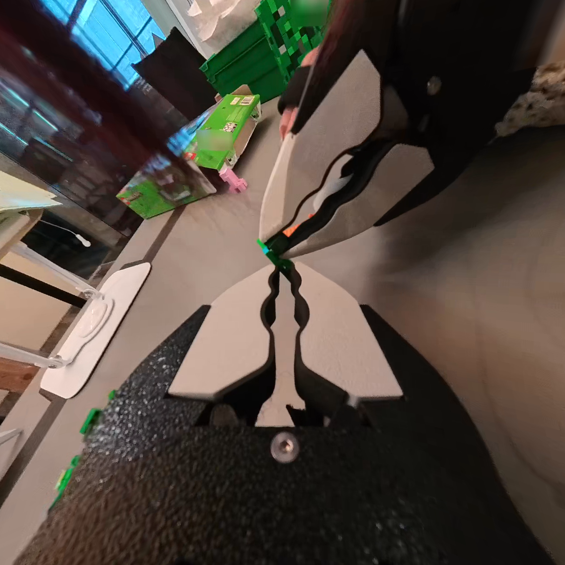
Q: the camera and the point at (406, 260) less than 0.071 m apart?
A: no
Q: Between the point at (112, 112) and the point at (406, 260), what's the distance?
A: 3655 mm
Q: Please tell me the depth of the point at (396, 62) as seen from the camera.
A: 100 mm
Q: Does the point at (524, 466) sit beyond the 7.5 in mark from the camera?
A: no
